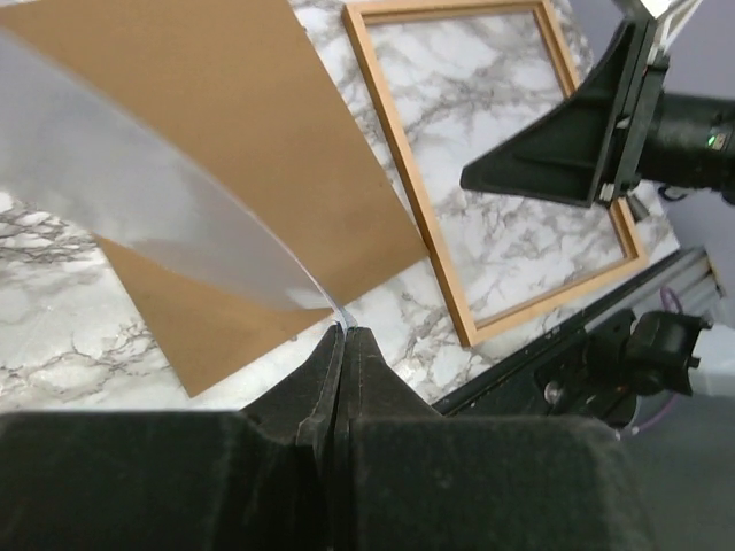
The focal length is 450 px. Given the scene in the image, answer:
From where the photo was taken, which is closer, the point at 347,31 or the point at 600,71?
the point at 600,71

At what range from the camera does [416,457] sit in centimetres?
3.2

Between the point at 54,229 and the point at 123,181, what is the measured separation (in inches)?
9.14

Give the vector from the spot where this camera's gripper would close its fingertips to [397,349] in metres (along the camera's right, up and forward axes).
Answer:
(0.037, -0.059, 0.360)

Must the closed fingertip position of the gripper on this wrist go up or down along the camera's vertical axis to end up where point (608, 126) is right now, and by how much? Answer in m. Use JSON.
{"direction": "up", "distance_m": 0.103}

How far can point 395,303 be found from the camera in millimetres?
517

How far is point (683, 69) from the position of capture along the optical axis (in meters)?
0.63

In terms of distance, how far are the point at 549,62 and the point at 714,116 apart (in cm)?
47.1

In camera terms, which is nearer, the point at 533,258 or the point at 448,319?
the point at 448,319

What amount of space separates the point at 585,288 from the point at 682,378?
0.580 ft

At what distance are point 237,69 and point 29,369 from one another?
14.11 inches

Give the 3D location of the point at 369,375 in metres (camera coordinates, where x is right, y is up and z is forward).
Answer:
(0.000, -0.021, 0.098)

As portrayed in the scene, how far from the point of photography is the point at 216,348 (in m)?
0.44

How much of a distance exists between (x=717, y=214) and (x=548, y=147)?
1.946 ft

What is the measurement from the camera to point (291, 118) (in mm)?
505

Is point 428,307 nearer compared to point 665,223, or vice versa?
point 428,307

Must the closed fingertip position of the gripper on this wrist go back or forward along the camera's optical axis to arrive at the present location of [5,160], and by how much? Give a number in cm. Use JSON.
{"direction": "forward", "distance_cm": 6.5}

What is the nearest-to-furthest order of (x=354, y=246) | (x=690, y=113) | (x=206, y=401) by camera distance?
1. (x=690, y=113)
2. (x=206, y=401)
3. (x=354, y=246)

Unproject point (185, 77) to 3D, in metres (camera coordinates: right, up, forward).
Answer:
(-0.195, 0.214, 0.469)

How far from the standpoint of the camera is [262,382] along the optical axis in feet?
1.48

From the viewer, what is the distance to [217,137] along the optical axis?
0.47 meters

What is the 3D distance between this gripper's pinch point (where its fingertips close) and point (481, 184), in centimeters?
17.8

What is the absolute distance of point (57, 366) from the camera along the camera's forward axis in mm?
391

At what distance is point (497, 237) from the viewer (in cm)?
58.4

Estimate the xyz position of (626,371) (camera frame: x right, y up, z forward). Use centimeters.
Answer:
(29.5, -10.4, 51.4)

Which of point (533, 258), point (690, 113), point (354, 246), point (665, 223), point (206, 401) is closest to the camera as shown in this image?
point (690, 113)

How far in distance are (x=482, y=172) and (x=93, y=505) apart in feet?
0.94
